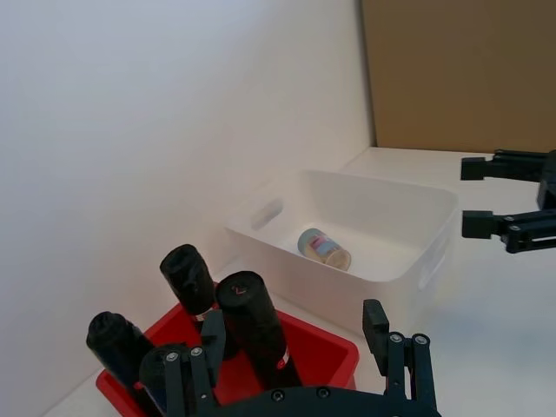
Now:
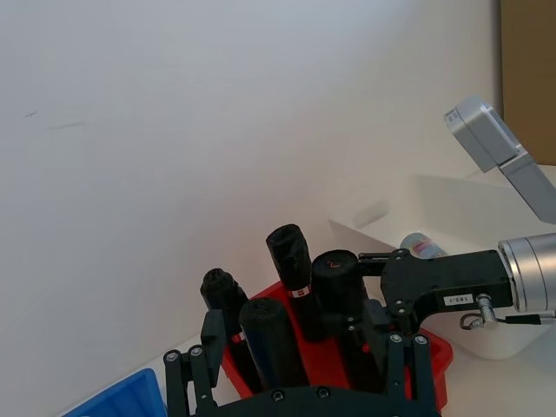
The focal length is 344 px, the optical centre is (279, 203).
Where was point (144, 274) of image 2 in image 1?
[6, 327]
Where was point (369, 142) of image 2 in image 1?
[258, 140]
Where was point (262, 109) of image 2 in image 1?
[138, 113]
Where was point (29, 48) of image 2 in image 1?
out of view
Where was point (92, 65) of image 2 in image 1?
out of view
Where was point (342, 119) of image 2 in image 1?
[228, 118]
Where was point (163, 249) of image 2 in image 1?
[30, 292]
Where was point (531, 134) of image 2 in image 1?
[396, 122]
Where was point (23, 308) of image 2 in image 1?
out of view
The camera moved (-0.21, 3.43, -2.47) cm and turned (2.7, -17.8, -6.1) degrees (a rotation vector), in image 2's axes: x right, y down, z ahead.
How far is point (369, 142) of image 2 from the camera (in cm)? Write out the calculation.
Match in image 1: (258, 140)
Lens distortion: small
With the camera's turn undone = (258, 140) rotated by (-2.7, 17.8, 6.1) degrees = (373, 159)
Parallax in y = 159 - 142 = 17 px
Pixels from centre = 159 - 203 = -44 px
Depth = (focal length * move down - pixels from centre * move ahead) / parallax = (344 * 3.43 - (-44) * (-2.47)) / 17 = (1179.92 - 108.68) / 17 = 1071.24 / 17 = 63.0 cm
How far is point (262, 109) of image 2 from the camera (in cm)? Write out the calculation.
Match in image 1: (138, 113)
Lens distortion: small
With the camera's turn undone = (138, 113) rotated by (-2.7, 17.8, 6.1) degrees = (261, 128)
Parallax in y = 128 - 109 = 19 px
Pixels from centre = 128 - 203 = -75 px
Depth = (focal length * move down - pixels from centre * move ahead) / parallax = (344 * 3.43 - (-75) * (-2.47)) / 19 = (1179.92 - 185.25) / 19 = 994.67 / 19 = 52.4 cm
